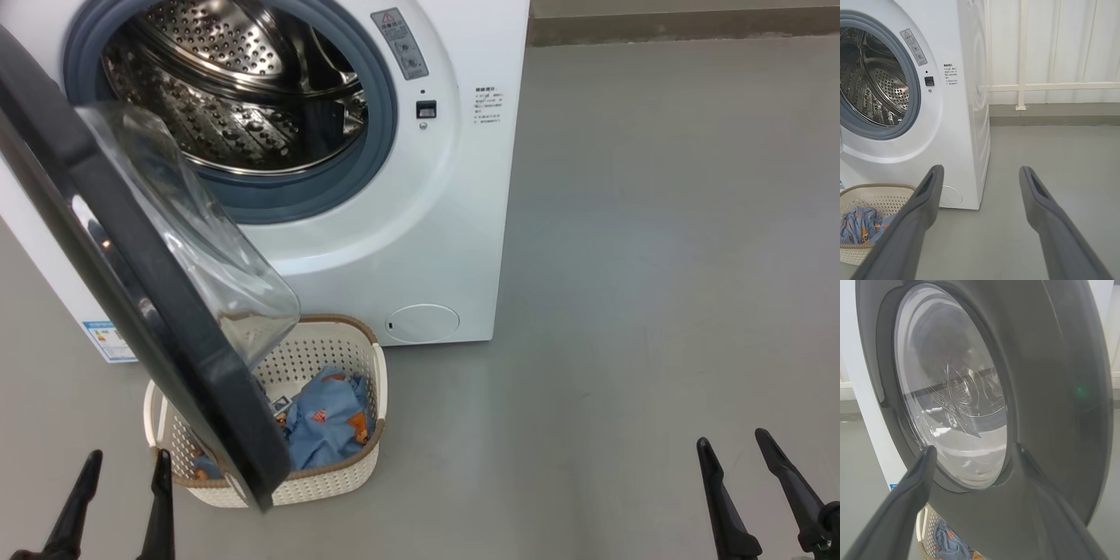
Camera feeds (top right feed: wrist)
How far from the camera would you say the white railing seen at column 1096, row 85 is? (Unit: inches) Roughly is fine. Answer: Somewhere near 46 in.
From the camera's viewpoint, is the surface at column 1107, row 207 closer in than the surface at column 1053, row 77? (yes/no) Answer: yes
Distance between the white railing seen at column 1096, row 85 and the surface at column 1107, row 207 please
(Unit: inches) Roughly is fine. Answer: Roughly 32 in.
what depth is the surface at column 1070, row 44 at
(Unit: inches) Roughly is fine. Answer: About 44 in from the camera.
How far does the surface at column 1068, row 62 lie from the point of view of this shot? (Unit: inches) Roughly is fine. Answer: 46 in or so.
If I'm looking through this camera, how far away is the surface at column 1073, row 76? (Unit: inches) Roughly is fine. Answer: 47 in, roughly.
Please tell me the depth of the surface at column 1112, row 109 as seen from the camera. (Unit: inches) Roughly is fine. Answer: Maybe 48 in.
